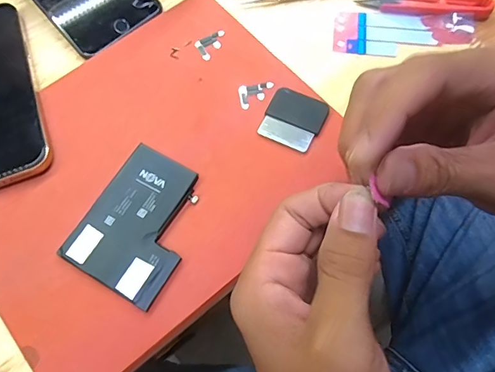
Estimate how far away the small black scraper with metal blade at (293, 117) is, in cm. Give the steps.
Opposite edges: (266, 108), (320, 131)
Actual size ≈ 4.0 cm
Size in pixels = √((320 − 266)² + (131 − 108)²) = 59 px
Focal length ≈ 420 px
Distance from the camera = focal length × actual size / size in pixels = 420 × 4.0 / 59 = 28.5 cm
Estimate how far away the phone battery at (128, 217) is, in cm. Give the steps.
Opposite edges: (179, 163), (100, 283)
Actual size ≈ 8.9 cm
Size in pixels = √((179 − 100)² + (283 − 163)²) = 144 px
Distance from the camera = focal length × actual size / size in pixels = 420 × 8.9 / 144 = 26.0 cm
